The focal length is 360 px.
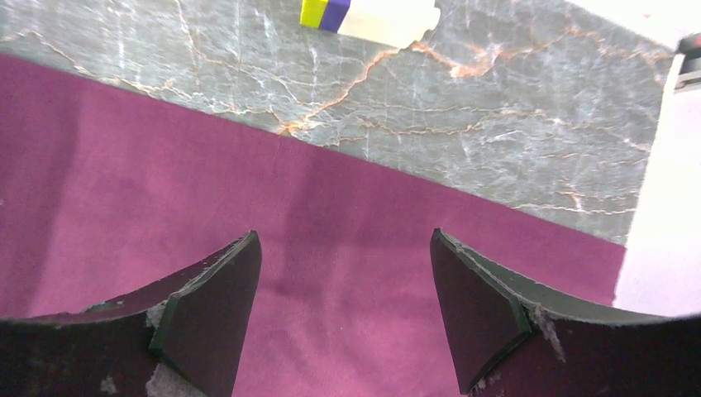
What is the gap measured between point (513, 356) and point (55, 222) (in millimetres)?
194

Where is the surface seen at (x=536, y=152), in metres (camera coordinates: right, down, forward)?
(0.113, -0.028, 0.215)

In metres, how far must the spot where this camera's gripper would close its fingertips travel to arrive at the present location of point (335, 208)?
0.044

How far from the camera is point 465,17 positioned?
0.650 ft

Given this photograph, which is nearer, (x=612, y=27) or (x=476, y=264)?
(x=476, y=264)

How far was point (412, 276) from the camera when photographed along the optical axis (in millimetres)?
205

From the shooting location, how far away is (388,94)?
0.193 m

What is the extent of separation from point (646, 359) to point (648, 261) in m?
0.259

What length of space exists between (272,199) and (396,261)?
7.7cm

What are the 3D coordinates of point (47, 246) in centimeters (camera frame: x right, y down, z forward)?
(-13.9, 2.1, 16.4)

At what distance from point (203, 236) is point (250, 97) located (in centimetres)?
7.3

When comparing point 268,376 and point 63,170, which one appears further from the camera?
point 268,376

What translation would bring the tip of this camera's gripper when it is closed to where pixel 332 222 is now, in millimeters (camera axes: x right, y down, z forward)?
(-7, -5, 43)

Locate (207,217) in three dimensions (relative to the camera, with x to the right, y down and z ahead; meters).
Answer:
(-0.071, 0.009, 0.178)

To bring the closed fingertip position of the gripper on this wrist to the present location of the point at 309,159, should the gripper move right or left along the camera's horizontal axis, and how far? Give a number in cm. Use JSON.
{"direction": "left", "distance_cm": 1.9}

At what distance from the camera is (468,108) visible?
203 millimetres

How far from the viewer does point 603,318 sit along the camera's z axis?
0.204 ft

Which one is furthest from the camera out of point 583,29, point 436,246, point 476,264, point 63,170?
point 583,29

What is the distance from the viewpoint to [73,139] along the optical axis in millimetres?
162

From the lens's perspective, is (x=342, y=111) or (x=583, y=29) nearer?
(x=342, y=111)

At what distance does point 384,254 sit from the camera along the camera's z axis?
0.200 meters

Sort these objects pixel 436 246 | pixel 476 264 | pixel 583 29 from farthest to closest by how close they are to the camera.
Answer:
pixel 583 29, pixel 436 246, pixel 476 264

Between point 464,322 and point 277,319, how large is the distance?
0.114 meters

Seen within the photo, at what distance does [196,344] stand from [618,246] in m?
0.261

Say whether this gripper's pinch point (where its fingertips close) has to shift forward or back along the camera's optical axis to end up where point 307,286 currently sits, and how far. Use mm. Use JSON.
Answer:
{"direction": "forward", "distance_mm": 43}

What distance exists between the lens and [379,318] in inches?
7.97

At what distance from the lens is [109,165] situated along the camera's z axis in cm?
16.7
